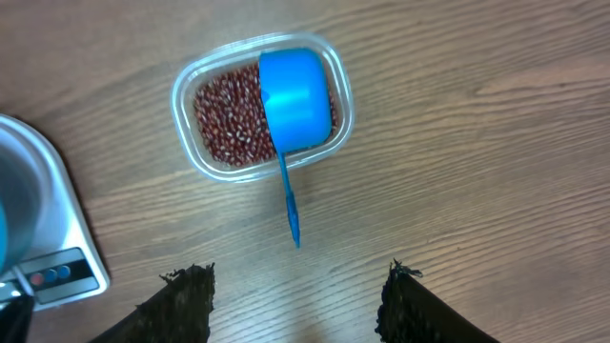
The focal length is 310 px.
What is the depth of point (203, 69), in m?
0.275
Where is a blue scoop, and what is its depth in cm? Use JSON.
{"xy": [293, 76], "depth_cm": 21.9}
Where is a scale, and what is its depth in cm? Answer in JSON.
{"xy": [60, 274], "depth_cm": 33.6}
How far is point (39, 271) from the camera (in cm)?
33.3
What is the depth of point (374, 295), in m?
0.391
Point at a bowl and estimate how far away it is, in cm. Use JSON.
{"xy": [235, 55], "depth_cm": 27.6}
